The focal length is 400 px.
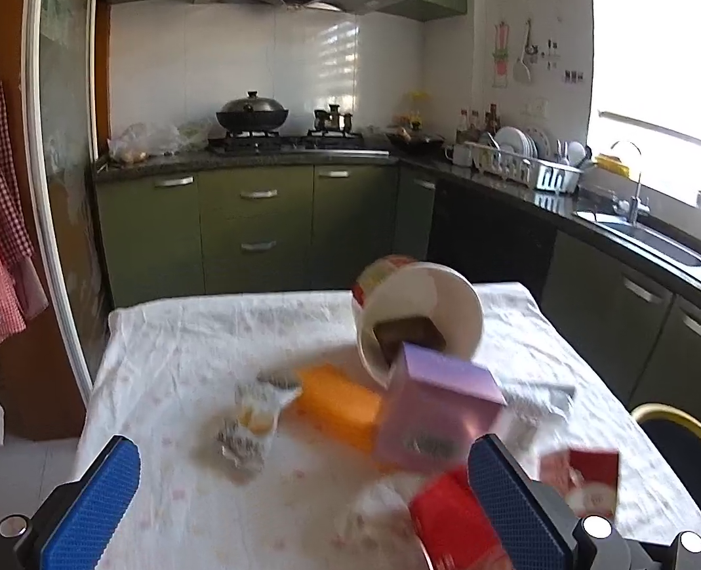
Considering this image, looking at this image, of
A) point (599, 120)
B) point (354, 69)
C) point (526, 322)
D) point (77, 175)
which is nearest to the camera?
point (526, 322)

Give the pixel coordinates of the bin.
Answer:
(696,463)

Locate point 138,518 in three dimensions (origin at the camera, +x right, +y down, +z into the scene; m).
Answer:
(-0.152, 0.169, 0.228)

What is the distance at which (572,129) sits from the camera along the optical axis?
4.709ft

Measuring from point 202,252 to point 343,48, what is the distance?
1335 millimetres

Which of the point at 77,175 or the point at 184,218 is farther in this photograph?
the point at 184,218

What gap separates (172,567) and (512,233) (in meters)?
1.228

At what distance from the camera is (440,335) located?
1.488ft

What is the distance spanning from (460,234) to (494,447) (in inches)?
55.27

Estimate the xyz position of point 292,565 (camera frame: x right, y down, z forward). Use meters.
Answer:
(-0.033, 0.185, 0.219)

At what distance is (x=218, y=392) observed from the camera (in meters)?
0.374

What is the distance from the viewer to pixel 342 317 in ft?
1.699

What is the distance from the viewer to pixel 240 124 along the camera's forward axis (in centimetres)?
159.1

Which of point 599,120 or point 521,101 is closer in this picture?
point 599,120

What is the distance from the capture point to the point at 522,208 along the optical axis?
1143 millimetres

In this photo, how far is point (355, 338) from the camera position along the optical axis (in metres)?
0.490

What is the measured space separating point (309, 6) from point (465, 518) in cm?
223.2

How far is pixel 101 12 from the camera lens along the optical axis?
1.274 meters
